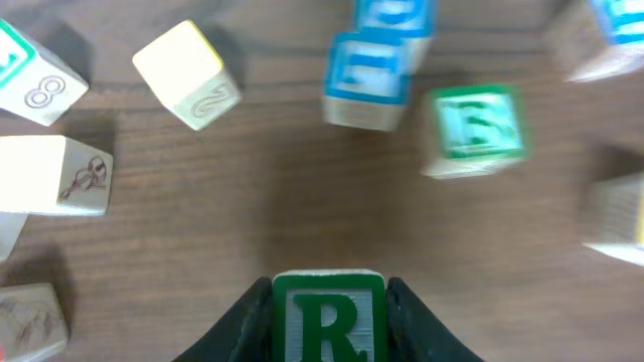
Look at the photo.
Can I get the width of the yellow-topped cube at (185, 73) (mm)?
Roughly 31 millimeters
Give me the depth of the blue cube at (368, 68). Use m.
Roughly 0.131 meters
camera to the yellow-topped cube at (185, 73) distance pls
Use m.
Roughly 0.135 meters
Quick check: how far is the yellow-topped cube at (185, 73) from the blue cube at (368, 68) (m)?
Roughly 0.075 meters
